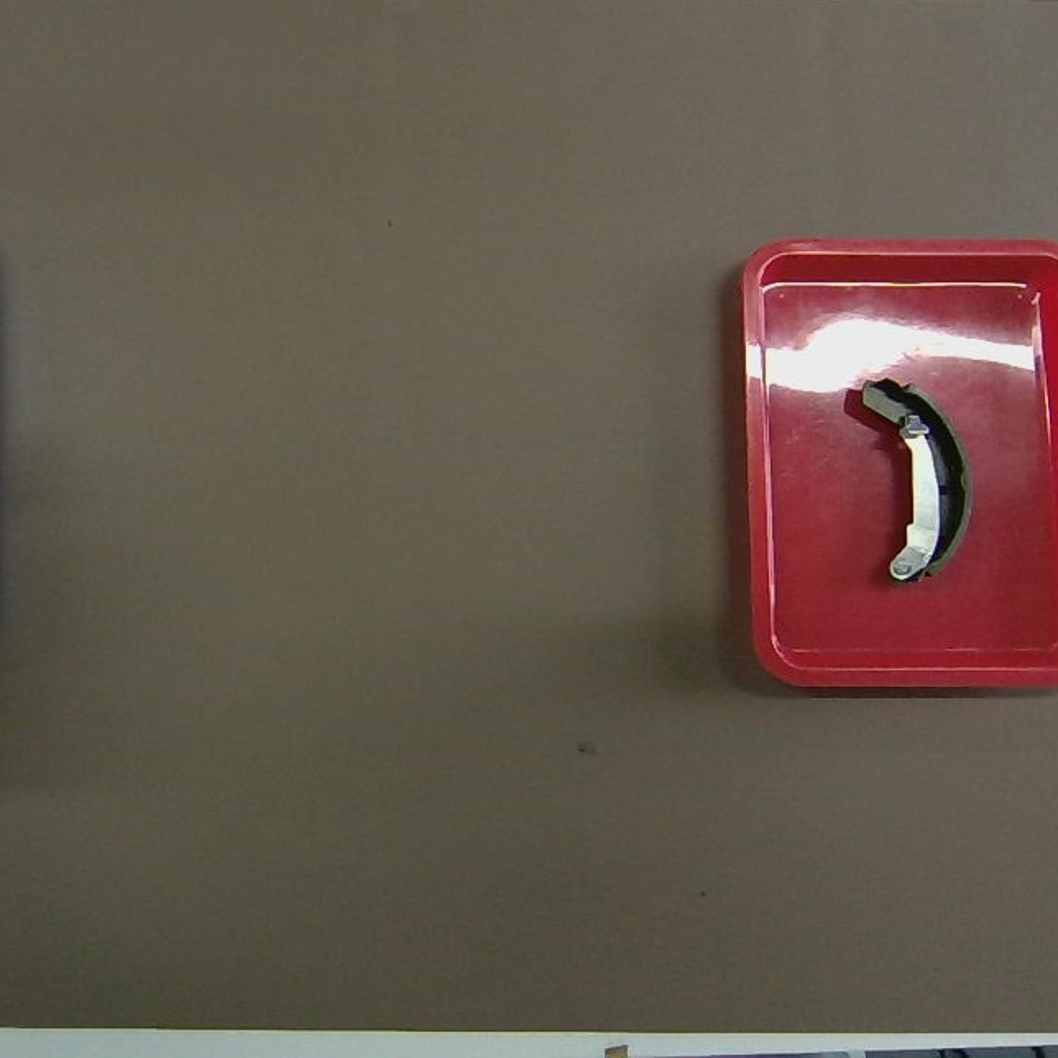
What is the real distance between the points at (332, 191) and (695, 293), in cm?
29.5
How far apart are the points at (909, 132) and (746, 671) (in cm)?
44.2
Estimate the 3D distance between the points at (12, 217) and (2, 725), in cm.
39.1
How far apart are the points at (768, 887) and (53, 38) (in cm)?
84.8
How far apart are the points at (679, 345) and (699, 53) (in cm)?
23.7
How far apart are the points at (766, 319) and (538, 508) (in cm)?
22.6
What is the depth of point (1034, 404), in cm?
85.7
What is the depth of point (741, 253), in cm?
87.4
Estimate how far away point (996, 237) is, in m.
0.866
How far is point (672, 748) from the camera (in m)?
0.835
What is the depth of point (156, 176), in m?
0.885
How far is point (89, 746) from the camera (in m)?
0.839
